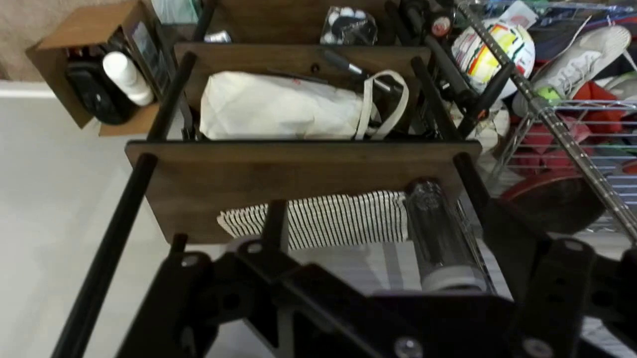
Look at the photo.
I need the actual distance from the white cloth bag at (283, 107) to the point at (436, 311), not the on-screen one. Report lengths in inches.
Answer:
16.5 inches
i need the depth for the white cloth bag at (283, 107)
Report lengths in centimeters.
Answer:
48.2 centimeters
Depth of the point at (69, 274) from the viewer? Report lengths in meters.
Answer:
0.721 meters
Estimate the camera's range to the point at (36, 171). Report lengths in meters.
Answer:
0.823 meters
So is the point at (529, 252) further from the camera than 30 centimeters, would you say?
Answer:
no
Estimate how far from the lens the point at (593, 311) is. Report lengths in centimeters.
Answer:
11.3 centimeters
